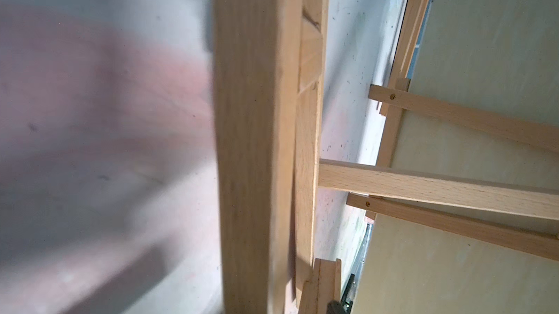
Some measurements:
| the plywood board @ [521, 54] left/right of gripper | right |
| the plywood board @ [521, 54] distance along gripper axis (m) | 0.17 |
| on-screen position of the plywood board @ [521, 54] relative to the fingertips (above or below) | above |
